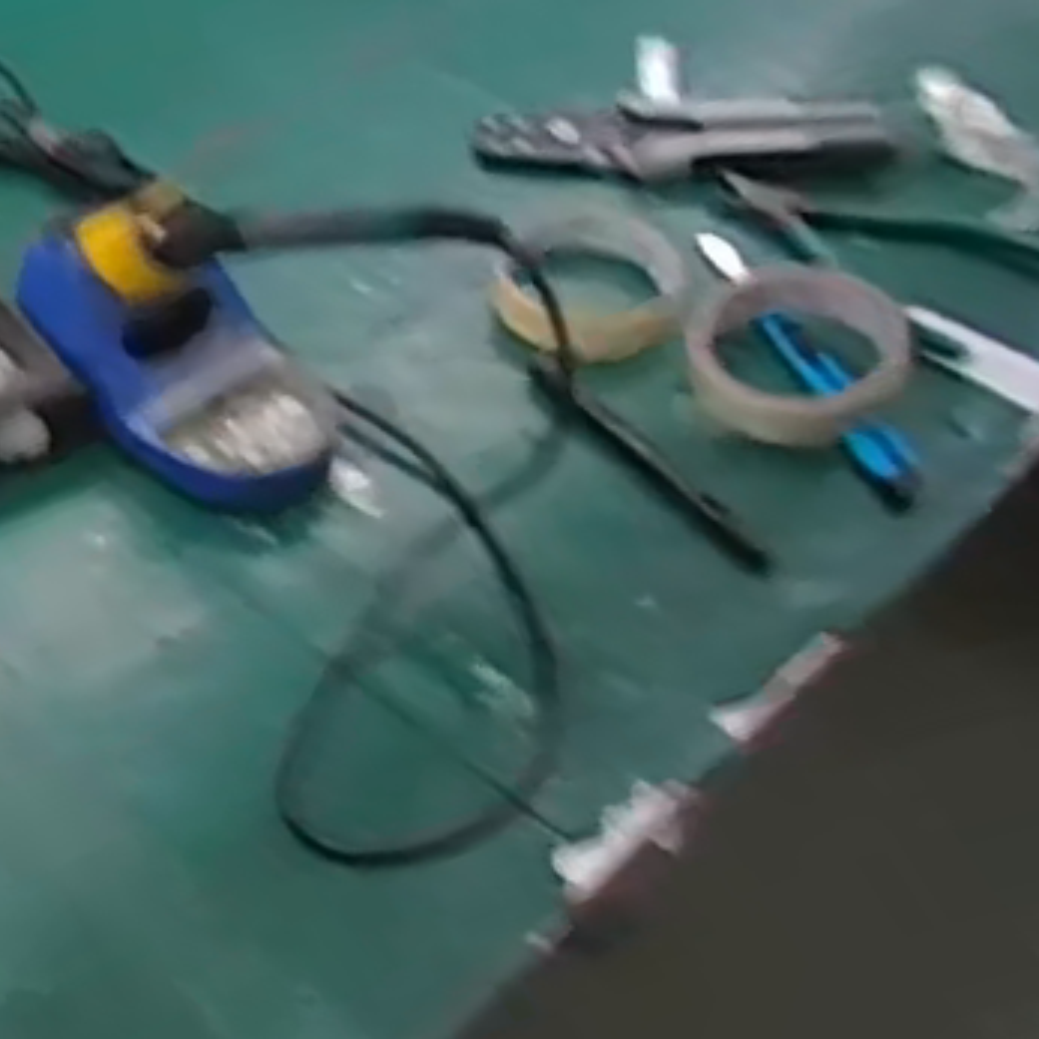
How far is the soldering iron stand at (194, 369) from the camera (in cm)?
70.4
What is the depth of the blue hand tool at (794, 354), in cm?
78.3
